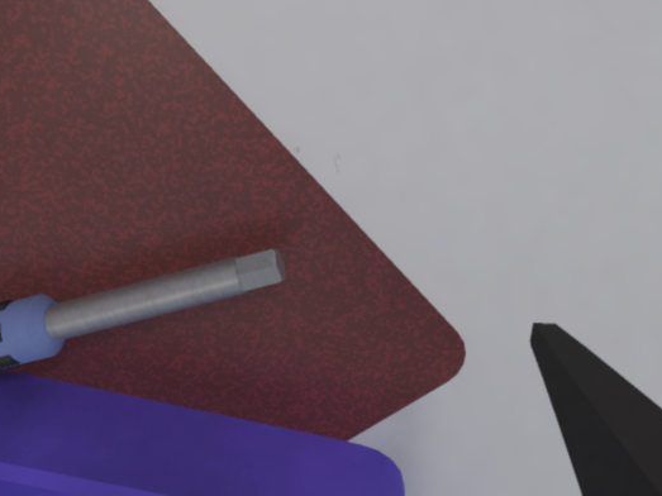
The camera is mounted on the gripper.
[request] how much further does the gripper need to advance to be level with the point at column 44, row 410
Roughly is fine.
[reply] 2 in
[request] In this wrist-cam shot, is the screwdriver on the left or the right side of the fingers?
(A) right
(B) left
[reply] B
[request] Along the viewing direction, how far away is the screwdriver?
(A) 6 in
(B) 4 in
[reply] A
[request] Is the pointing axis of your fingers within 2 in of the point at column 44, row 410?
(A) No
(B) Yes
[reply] A
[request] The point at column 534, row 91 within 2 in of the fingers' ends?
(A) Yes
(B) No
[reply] B
